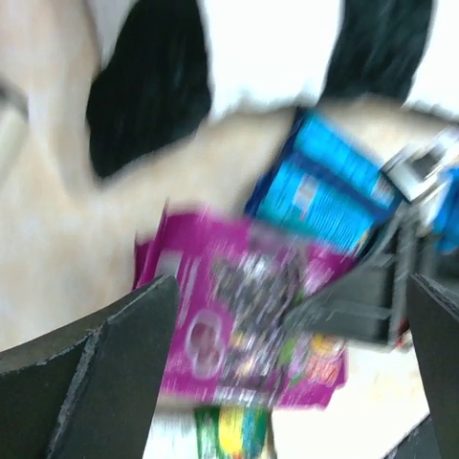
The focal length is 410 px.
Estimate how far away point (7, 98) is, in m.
0.379
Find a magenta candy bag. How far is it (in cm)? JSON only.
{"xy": [247, 268], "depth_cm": 29.4}
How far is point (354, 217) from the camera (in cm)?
49.4
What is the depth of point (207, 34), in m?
0.353
